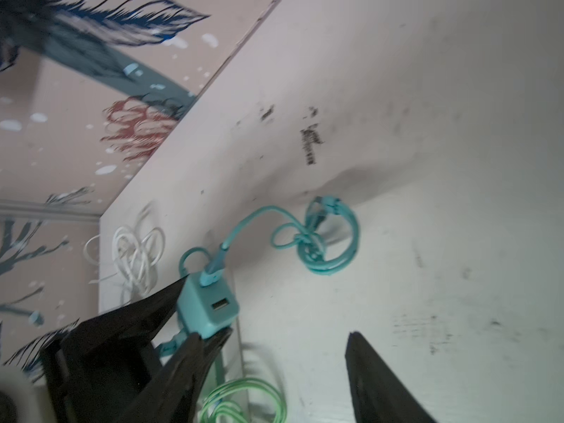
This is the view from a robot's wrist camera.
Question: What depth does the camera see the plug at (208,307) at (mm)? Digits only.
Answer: 157

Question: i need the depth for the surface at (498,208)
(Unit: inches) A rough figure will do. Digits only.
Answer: 7

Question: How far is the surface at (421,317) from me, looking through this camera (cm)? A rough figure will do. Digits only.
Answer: 20

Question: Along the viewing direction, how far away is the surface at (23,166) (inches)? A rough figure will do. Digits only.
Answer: 23

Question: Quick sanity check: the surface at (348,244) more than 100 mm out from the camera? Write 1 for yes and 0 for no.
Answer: 1

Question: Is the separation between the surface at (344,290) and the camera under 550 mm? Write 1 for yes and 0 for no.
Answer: 1

